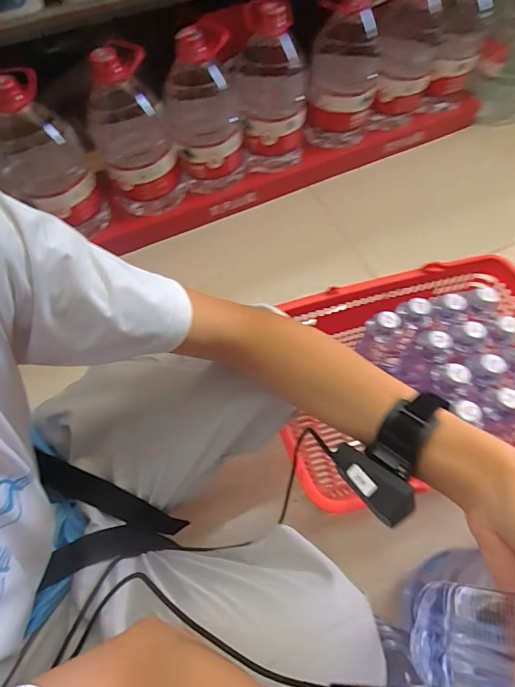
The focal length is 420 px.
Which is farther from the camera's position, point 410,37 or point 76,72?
point 410,37

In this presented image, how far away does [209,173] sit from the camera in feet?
3.10

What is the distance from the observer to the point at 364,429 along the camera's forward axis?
0.35 m

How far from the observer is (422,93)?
106.6 cm

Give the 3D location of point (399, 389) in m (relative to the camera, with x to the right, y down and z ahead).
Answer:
(0.117, 0.038, 0.344)

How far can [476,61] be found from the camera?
108.7 cm

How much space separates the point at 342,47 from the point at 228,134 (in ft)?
1.20

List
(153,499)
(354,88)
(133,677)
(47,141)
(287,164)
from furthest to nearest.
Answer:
(287,164) → (354,88) → (47,141) → (153,499) → (133,677)

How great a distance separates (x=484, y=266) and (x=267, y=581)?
635 millimetres

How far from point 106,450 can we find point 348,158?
979 mm

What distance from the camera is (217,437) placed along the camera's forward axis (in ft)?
1.59

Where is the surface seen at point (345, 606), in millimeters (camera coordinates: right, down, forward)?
(80, 238, 376)

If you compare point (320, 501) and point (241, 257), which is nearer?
point (320, 501)

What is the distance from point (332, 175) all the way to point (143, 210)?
1.674ft

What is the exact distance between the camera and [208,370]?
1.534 feet

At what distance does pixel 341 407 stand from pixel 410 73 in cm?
98.6

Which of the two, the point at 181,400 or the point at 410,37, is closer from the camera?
the point at 181,400

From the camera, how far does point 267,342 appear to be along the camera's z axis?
1.221 ft

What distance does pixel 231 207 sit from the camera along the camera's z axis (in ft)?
3.39

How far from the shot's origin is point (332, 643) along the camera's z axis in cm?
34.8

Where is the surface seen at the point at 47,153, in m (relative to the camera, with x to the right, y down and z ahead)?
(-0.411, -0.372, 0.815)

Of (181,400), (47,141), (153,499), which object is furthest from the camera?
(47,141)

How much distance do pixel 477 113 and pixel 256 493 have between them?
4.029ft
